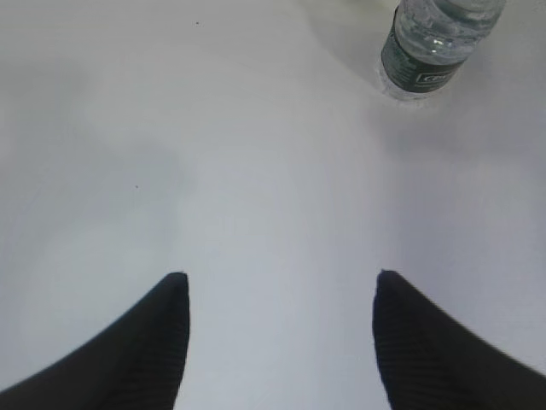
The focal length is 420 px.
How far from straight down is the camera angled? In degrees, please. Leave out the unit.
8
